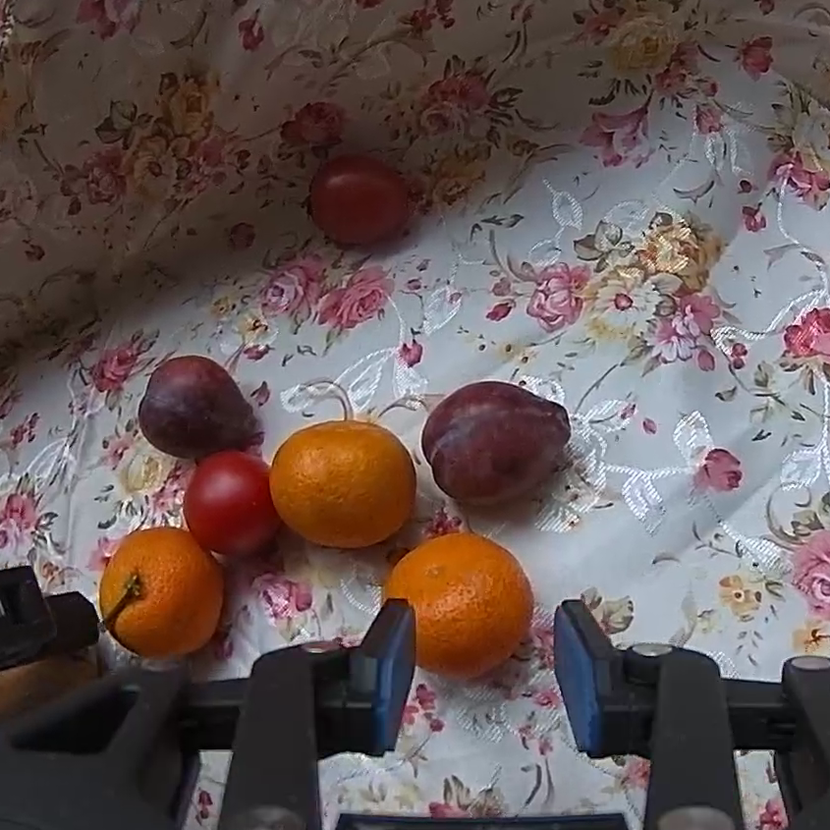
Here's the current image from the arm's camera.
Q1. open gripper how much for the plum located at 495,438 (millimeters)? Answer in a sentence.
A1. A gripper closing on the plum located at 495,438 needs an opening of about 40 millimeters.

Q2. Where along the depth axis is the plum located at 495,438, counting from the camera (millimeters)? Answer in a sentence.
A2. The distance between the lens and the plum located at 495,438 is 206 millimeters.

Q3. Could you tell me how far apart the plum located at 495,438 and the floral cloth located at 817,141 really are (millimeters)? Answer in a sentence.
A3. The Euclidean distance from the plum located at 495,438 to the floral cloth located at 817,141 measures 182 millimeters.

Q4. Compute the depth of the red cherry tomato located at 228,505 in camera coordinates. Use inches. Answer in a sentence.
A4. From where the picture was taken, the red cherry tomato located at 228,505 is about 8.6 inches away.

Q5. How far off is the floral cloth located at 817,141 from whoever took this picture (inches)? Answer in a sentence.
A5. The floral cloth located at 817,141 lies at roughly 10.0 inches from the camera.

